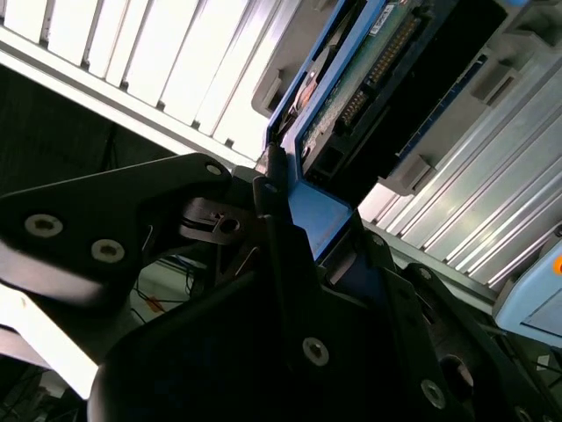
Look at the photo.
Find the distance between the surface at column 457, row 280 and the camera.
472mm
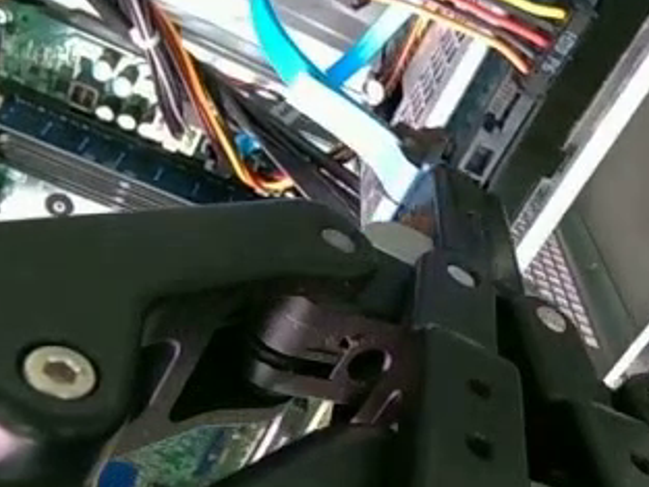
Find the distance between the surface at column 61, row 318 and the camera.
78mm
